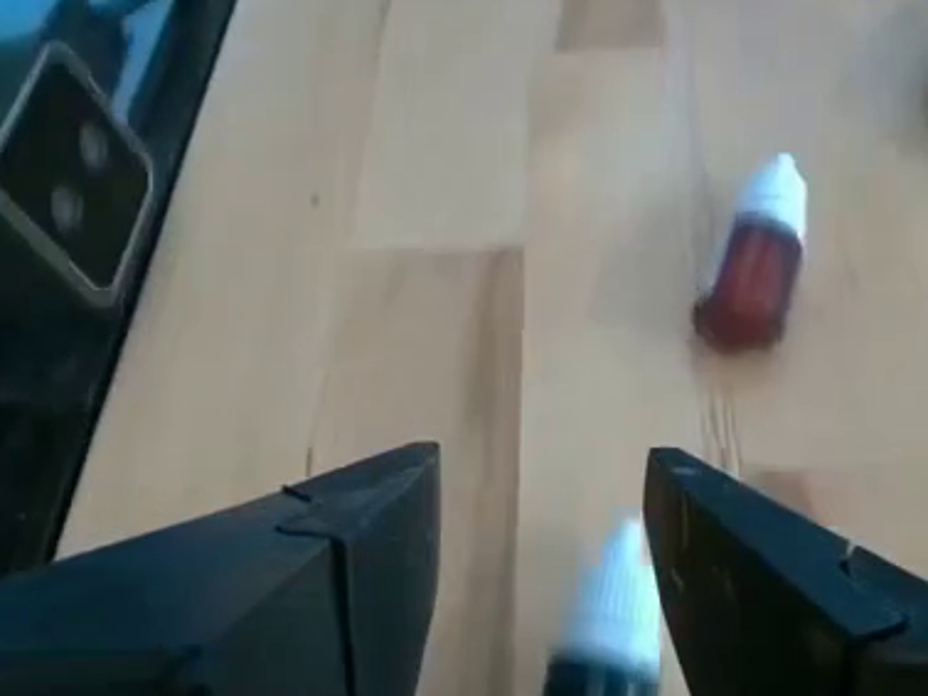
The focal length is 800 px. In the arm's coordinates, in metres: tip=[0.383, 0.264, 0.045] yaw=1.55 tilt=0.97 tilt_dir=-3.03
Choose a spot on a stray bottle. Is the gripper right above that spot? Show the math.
Stray bottle: at (744, 306)
Where the gripper would land: (582, 582)
Gap right in the image ≈ 0.036 m
Gap up in the image ≈ 0.051 m
Image right, in the arm's axes = (cos(yaw), sin(yaw)) = (cos(1.55), sin(1.55)) = (0.021, 1.000)
Image up, in the arm's axes = (-sin(yaw), cos(yaw)) = (-1.000, 0.021)
Move = gap right × image right + gap up × image up = 0.036 × (0.021, 1.000) + 0.051 × (-1.000, 0.021) = (-0.050, 0.037) m
Target = tip + move = (0.383, 0.264) + (-0.050, 0.037) = (0.333, 0.301) m
Distance to move = √((-0.050)² + 0.037²) = 0.062 m
Lined up (within 0.02 m)? 0.062 ≥ 0.02, so no
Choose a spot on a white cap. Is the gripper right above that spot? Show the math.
White cap: at (614, 625)
Where the gripper would land: (582, 582)
Gap right in the image ≈ 0.005 m
Gap up in the image ≈ -0.009 m
Image right, in the arm's axes = (cos(yaw), sin(yaw)) = (cos(1.55), sin(1.55)) = (0.021, 1.000)
Image up, in the arm's axes = (-sin(yaw), cos(yaw)) = (-1.000, 0.021)
Move = gap right × image right + gap up × image up = 0.005 × (0.021, 1.000) + (-0.009) × (-1.000, 0.021) = (0.009, 0.005) m
Target = tip + move = (0.383, 0.264) + (0.009, 0.005) = (0.392, 0.269) m
Distance to move = √(0.009² + 0.005²) = 0.010 m
Lined up (within 0.02 m)? 0.010 < 0.02, so yes
